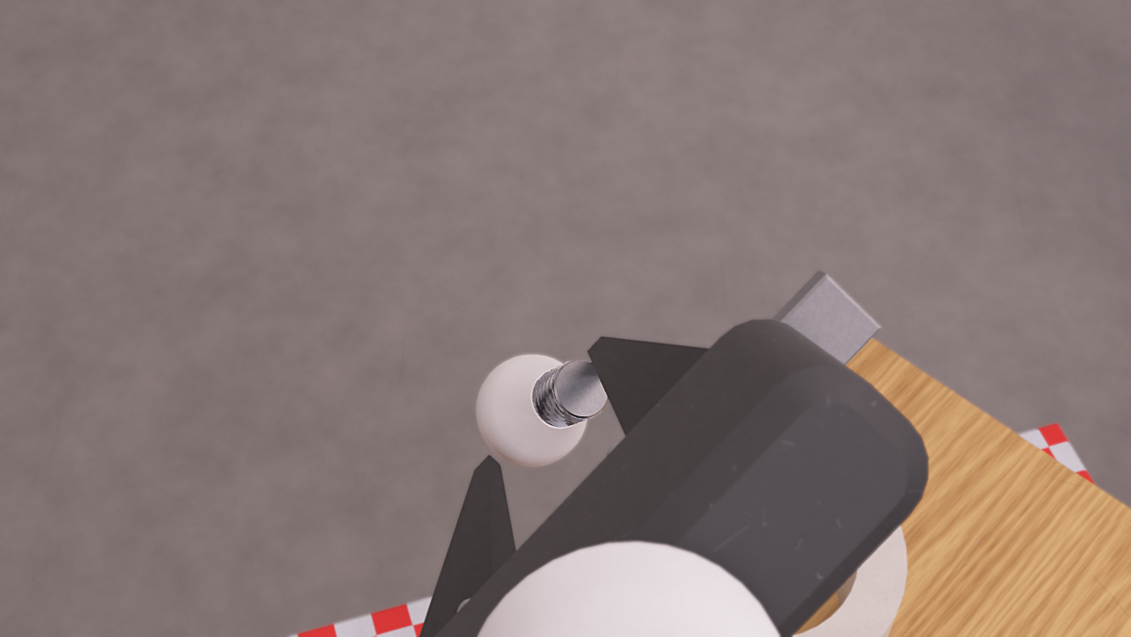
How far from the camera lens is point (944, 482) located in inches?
26.13

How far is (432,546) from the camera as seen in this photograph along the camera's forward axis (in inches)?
57.87

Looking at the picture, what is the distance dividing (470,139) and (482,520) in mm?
1502

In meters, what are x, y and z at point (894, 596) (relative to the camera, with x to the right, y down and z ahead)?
(0.122, 0.103, 0.577)

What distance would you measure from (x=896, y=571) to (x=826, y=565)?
40.2cm

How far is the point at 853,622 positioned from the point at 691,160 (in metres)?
1.243

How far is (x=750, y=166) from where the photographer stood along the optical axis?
177.3 cm

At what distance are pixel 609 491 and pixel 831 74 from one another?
67.06 inches

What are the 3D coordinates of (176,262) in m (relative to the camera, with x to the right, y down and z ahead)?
(-0.419, -0.060, 1.681)

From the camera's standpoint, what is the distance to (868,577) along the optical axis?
58.2 cm

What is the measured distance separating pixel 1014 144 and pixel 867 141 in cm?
16.9

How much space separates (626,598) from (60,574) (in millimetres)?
1380

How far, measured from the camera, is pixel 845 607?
1.883ft

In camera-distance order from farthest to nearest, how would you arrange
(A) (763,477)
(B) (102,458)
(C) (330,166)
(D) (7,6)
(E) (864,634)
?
(D) (7,6) > (C) (330,166) > (B) (102,458) > (E) (864,634) > (A) (763,477)

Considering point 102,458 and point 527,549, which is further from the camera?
point 102,458

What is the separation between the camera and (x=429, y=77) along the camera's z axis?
1859 millimetres

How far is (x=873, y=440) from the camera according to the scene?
7.67 inches

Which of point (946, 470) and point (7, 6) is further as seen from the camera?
point (7, 6)

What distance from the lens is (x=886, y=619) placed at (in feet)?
1.874

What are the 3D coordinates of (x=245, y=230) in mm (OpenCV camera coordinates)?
(-351, -96, 1709)

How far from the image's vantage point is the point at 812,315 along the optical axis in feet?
0.788

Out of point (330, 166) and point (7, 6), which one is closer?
point (330, 166)

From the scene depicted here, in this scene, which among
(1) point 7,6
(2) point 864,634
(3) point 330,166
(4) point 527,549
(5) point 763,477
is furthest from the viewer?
(1) point 7,6
